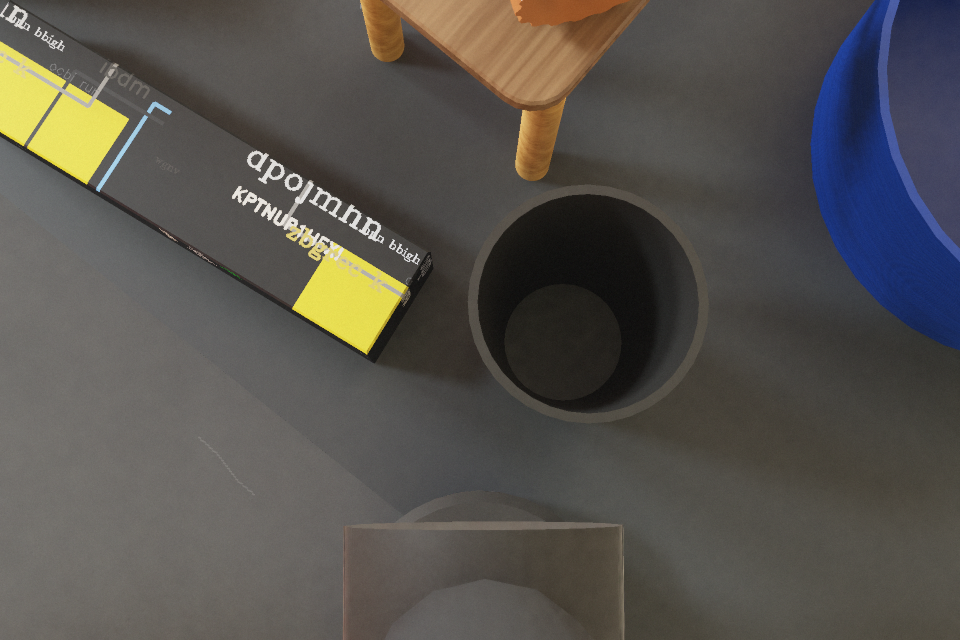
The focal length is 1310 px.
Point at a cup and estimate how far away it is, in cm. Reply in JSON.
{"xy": [588, 303], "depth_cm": 51.0}
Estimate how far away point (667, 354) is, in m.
0.42
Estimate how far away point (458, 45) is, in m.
0.40
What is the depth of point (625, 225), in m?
0.42
